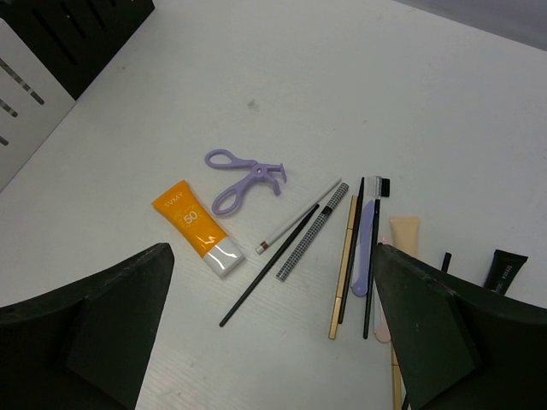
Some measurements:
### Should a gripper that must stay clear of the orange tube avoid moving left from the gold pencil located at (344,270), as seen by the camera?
yes

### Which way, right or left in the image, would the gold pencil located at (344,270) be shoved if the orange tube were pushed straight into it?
right

